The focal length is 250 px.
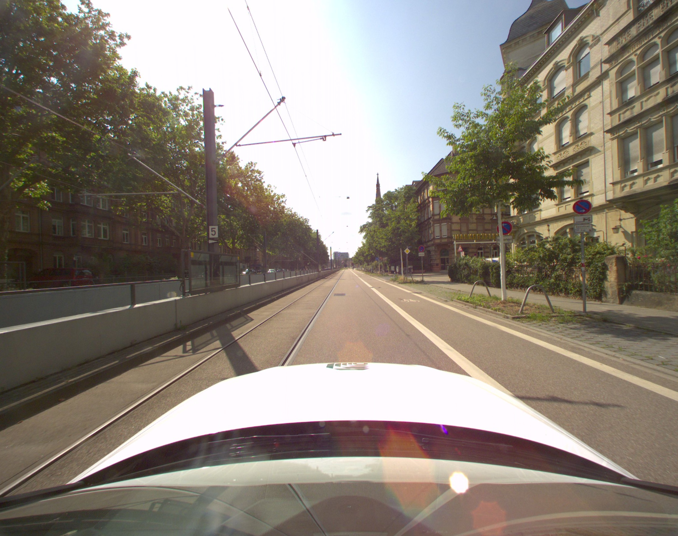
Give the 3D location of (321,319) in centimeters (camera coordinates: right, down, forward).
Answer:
(-64, 153, 740)

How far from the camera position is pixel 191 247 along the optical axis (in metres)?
52.6

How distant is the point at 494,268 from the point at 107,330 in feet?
53.3

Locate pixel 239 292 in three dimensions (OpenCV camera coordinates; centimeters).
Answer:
(-391, 96, 957)

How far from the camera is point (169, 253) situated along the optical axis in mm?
37792

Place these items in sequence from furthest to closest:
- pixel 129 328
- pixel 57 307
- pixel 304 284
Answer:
pixel 304 284 → pixel 57 307 → pixel 129 328

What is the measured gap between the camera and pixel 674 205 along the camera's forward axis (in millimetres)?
9708

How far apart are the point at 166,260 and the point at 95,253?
7397mm

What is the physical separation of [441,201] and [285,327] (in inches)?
279

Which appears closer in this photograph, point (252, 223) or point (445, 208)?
point (445, 208)

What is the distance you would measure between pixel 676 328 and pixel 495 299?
4.37 m

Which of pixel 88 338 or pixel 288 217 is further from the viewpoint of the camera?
pixel 288 217

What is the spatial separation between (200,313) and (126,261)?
108 ft

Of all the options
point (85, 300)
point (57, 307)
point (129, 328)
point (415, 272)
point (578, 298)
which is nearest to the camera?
point (129, 328)

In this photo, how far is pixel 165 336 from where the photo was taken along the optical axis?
216 inches

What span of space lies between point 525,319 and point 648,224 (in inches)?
497

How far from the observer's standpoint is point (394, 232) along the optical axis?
23.9m

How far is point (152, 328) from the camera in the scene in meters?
5.24

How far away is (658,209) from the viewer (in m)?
11.8

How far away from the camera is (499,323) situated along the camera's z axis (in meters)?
6.56

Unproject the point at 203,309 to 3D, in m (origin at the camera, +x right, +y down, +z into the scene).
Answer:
(-3.93, 1.18, 7.09)

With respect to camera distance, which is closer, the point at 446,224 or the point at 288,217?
the point at 446,224

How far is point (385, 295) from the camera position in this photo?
13.8 metres
